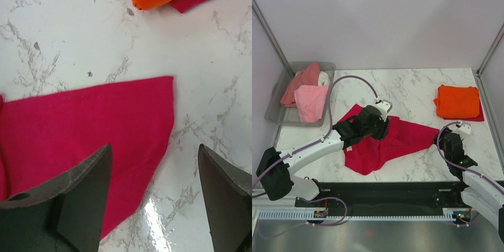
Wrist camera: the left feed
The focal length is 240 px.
(1) What's the horizontal offset of the crimson t-shirt @ (x=74, y=130) from the tool tip in this view? Measure in centimeters.
Solution: left 8.3 cm
(2) How far past the fingertips, in the pointing direction, is the crimson t-shirt @ (x=74, y=130)? Measure in centimeters.
Solution: 6.8 cm
